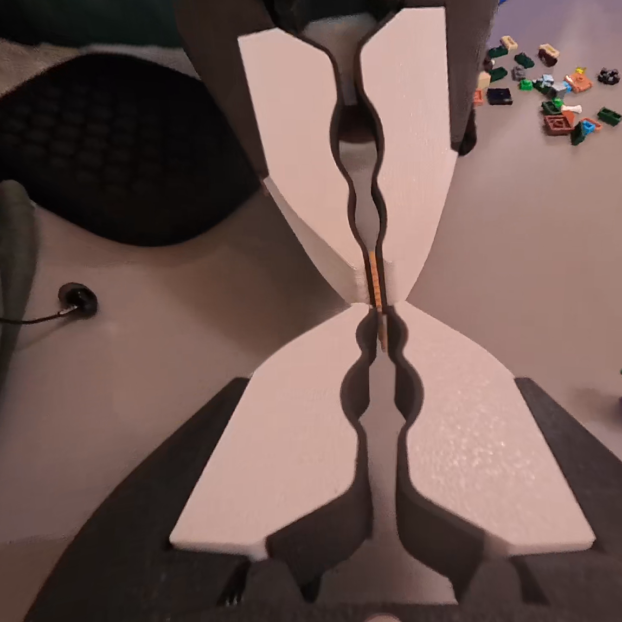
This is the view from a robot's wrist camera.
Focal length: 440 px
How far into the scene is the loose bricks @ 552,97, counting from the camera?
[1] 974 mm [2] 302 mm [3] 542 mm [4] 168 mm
[2] 302 mm
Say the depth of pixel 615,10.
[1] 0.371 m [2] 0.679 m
[1] 0.371 m
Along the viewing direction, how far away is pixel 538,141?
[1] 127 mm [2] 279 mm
[2] 279 mm
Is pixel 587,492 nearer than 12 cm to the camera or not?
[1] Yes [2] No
[1] Yes
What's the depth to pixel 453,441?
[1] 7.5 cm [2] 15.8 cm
[1] 7.5 cm
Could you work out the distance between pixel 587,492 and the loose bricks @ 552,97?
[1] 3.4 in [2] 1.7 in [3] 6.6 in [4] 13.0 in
[4] 13.0 in
